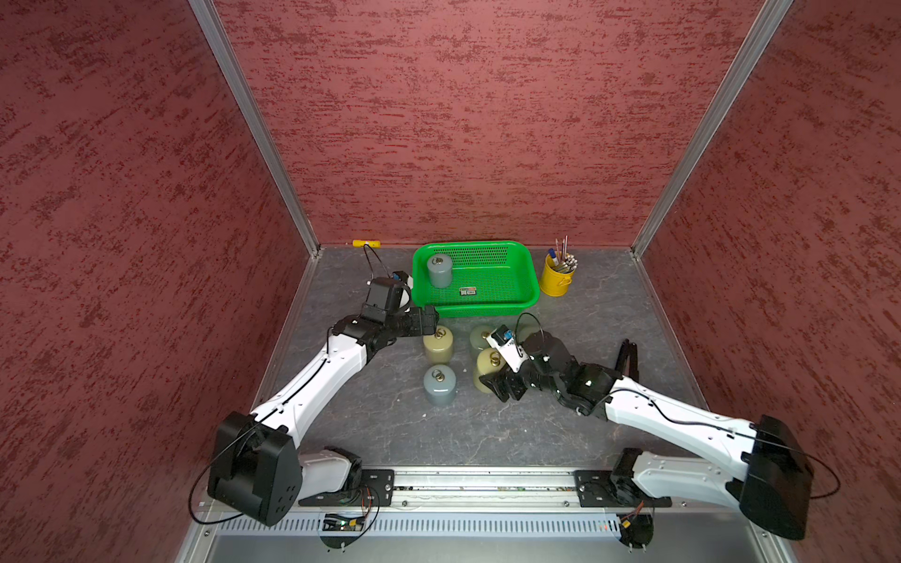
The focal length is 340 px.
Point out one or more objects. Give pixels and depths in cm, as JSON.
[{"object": "yellow metal pencil bucket", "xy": [555, 283], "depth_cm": 104.8}, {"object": "green plastic basket", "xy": [491, 278], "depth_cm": 114.4}]
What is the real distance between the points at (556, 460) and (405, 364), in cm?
44.9
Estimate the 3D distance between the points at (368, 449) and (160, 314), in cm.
51.2
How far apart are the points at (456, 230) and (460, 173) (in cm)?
23.0
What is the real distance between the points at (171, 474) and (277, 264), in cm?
56.7
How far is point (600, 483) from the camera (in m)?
0.752
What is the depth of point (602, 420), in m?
0.564
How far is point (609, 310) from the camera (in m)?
1.079
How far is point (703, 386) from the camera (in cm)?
95.3
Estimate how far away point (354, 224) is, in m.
1.199
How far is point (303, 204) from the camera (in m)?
1.128
